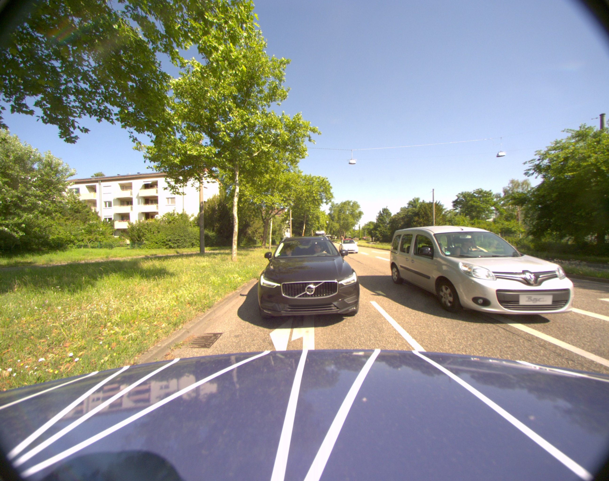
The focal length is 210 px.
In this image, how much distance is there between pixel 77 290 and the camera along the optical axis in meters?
5.71

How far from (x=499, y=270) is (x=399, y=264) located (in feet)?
8.63

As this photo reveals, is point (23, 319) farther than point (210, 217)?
No

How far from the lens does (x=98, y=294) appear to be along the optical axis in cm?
579

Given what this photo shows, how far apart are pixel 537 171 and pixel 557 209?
3.91m

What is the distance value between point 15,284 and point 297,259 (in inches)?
380

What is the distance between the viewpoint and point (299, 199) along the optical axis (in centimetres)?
2733

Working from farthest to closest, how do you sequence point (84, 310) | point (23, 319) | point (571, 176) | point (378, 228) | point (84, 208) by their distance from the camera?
1. point (378, 228)
2. point (84, 208)
3. point (571, 176)
4. point (84, 310)
5. point (23, 319)

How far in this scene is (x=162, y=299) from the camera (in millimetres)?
5445

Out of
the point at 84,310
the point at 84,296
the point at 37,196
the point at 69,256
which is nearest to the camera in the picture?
the point at 84,310

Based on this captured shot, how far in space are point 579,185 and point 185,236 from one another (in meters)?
36.3

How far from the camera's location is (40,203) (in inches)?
578

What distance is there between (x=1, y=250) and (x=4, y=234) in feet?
20.1

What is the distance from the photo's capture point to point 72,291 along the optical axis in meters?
6.15

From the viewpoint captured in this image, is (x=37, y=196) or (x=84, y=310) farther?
(x=37, y=196)

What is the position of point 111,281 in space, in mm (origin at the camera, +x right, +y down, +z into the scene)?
(-7158, 1406, 7871)

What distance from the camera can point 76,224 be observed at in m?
32.1

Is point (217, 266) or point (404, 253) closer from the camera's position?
point (404, 253)

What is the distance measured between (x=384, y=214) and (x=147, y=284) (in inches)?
3058

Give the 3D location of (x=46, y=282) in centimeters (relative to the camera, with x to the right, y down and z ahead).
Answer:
(-922, 141, 760)

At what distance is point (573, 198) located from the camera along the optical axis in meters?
14.8

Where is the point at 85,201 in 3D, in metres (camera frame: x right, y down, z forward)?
(-41.62, -7.75, 40.50)

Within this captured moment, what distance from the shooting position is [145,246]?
24637mm
